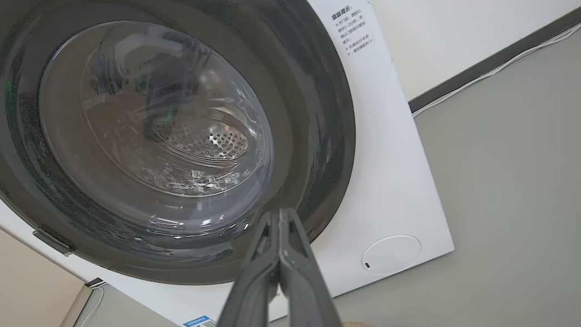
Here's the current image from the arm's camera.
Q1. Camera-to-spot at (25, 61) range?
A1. 261 mm

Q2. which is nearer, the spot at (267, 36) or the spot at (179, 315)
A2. The spot at (267, 36)

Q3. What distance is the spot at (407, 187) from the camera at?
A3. 419 mm

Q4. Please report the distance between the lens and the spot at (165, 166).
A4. 398 mm

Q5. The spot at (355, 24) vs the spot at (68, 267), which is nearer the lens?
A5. The spot at (355, 24)

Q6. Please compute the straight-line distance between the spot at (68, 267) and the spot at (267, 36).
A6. 1182 mm

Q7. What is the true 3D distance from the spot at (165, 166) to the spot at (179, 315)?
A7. 360 mm

